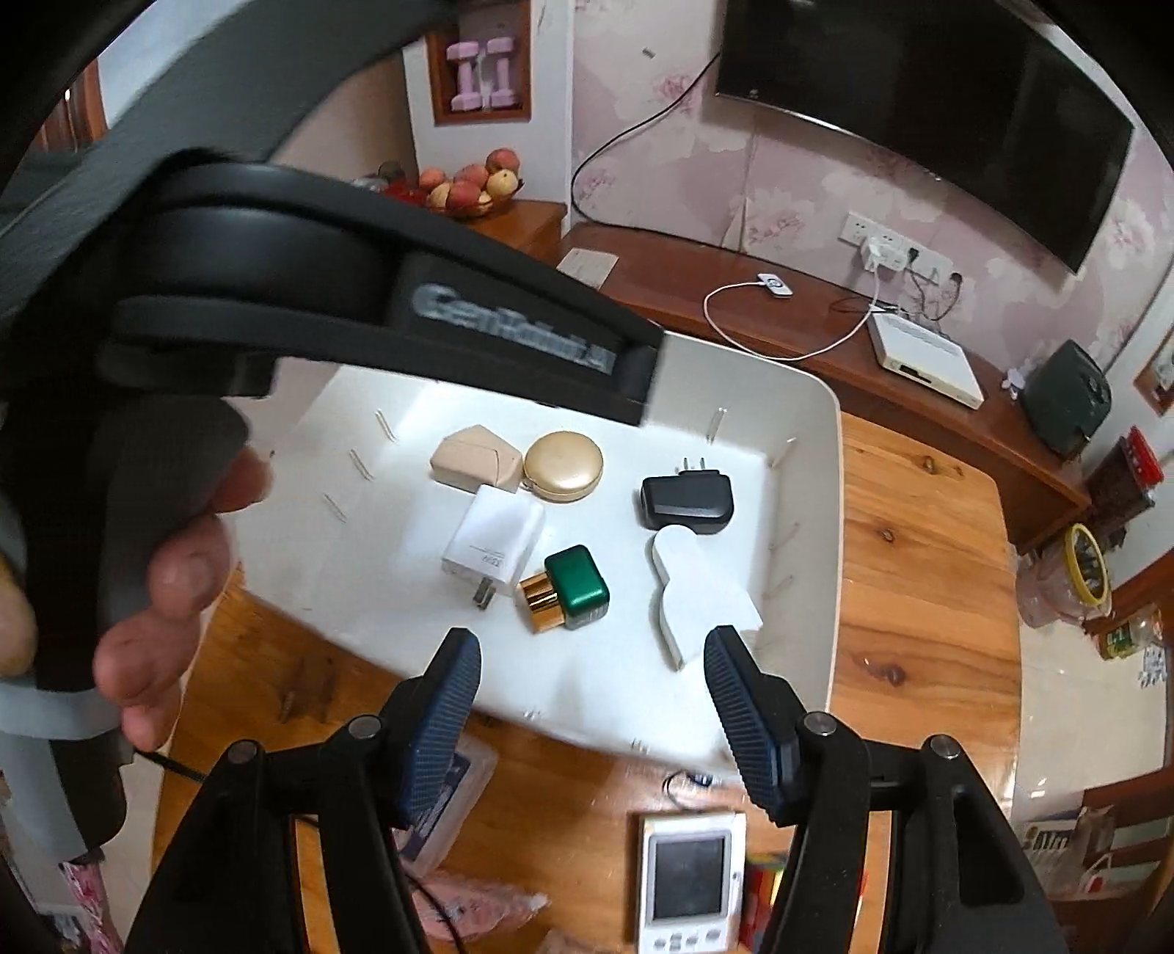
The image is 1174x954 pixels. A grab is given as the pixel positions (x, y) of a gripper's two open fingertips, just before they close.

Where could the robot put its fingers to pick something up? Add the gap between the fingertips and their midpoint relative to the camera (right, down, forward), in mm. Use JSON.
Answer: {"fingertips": [[325, 662], [343, 619]], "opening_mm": 25, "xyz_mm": [-132, 62, 198]}

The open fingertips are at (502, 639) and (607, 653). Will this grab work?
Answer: No

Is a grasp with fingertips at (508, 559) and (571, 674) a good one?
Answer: No

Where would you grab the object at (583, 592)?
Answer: [[542, 553], [593, 650]]

